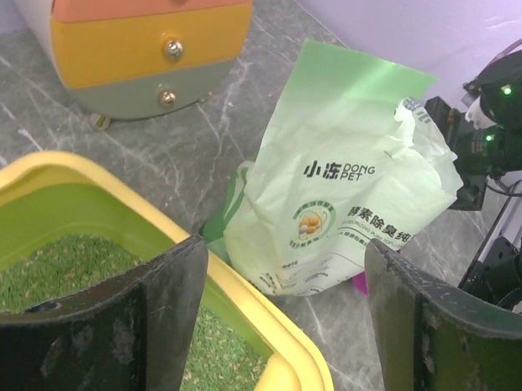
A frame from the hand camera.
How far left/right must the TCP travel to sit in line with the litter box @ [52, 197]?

21.1 cm to the left, roughly.

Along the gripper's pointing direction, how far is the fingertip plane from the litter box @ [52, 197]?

That'd be 11.7 cm.

